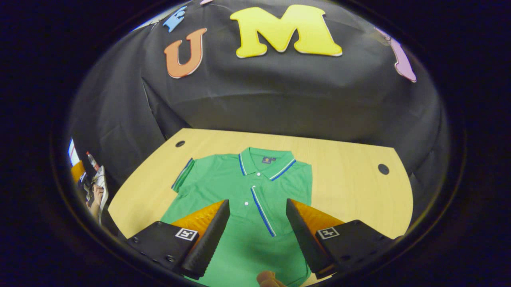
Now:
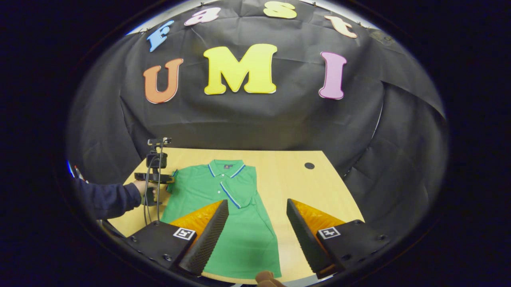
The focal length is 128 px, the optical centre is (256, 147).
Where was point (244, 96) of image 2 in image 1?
[296, 58]
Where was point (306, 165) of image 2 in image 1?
[377, 168]
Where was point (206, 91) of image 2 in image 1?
[238, 54]
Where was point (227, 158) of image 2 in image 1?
[269, 147]
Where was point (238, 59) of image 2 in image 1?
[279, 17]
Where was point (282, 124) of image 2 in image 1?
[353, 102]
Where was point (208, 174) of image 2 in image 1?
[237, 170]
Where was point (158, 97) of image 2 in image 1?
[180, 70]
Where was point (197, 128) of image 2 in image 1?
[229, 104]
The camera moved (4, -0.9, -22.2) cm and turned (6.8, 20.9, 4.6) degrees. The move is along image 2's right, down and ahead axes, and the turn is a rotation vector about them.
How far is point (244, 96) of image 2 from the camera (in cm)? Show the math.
In image 1: (296, 58)
Lens distortion: too large to triangulate
Depth by eye ≈ 57.2 cm
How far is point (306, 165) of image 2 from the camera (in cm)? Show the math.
In image 1: (377, 168)
Lens distortion: too large to triangulate
Depth by eye ≈ 62.0 cm
